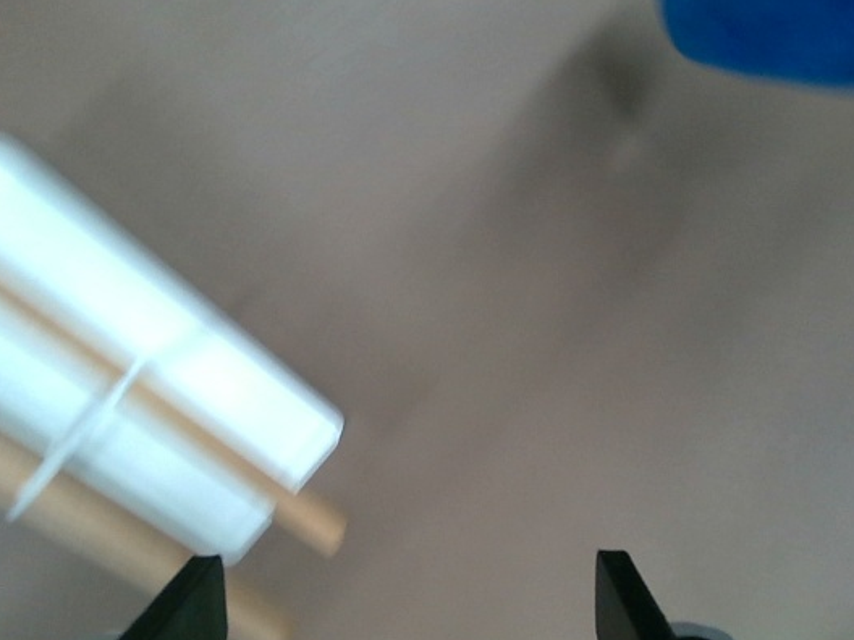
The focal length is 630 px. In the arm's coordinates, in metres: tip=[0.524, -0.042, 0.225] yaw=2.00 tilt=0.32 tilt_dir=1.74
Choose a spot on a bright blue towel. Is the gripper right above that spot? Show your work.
Bright blue towel: pixel (841, 10)
Going straight down, the gripper lands at: (317, 370)
Offset right in the image ≈ 0.220 m
Offset up in the image ≈ 0.179 m
Image right, in the arm's axes = (cos(yaw), sin(yaw)) = (cos(2.00), sin(2.00)) = (-0.416, 0.909)
Image up, in the arm's axes = (-sin(yaw), cos(yaw)) = (-0.909, -0.416)
Move = offset right * image right + offset up * image up = 0.220 * (-0.416, 0.909) + 0.179 * (-0.909, -0.416) = (-0.254, 0.126) m
Target = tip + move = (0.524, -0.042) + (-0.254, 0.126) = (0.270, 0.084) m
Distance to move = sqrt((-0.254)^2 + 0.126^2) = 0.284 m
Lined up (within 0.02 m)? 0.284 >= 0.02, so no
